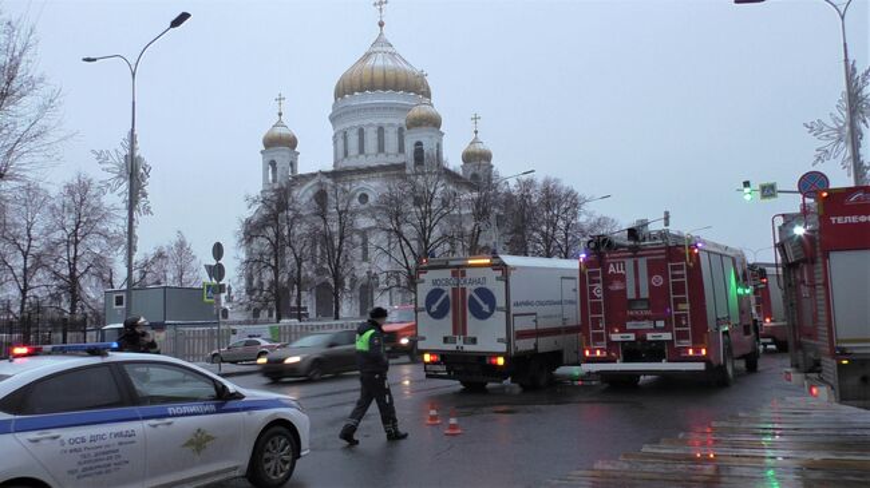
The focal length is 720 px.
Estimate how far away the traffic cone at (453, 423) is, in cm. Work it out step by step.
Edges: (453, 408), (453, 435)
True size ~ 38.0 cm
Size in pixels = 435 - 408 = 27 px
Distance from the camera = focal length * true size / size in pixels = 720 * 38.0 / 27 = 1013.3 cm
